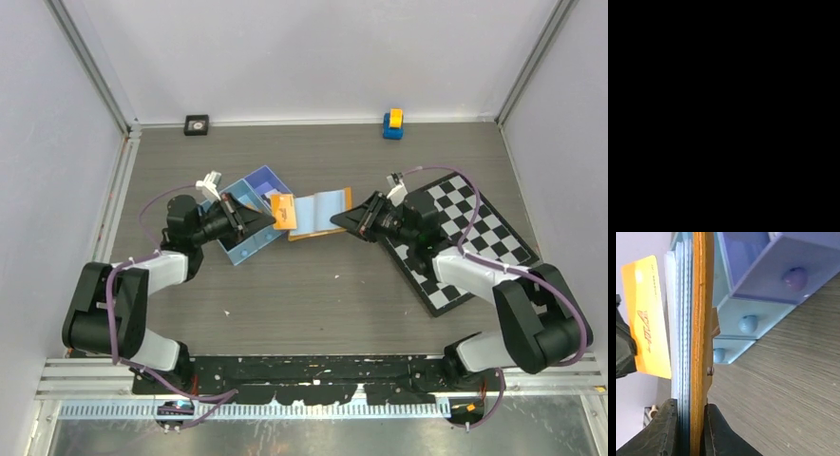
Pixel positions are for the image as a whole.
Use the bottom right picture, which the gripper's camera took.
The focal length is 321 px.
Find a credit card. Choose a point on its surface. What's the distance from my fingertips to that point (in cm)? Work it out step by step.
Where the fingertips would meet: at (691, 408), depth: about 14.9 cm
Credit card: at (646, 327), depth: about 24.0 cm
Ahead = object depth - fingertip depth = 24.0 - 14.9 = 9.1 cm
Right of the fingertips: about -3.6 cm
Down from the fingertips: about -5.1 cm
Total distance = sqrt(ahead^2 + right^2 + down^2) = sqrt(9.1^2 + (-3.6)^2 + (-5.1)^2) = 11.0 cm
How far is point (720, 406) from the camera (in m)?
0.46
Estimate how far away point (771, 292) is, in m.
0.28
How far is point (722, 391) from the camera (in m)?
0.45
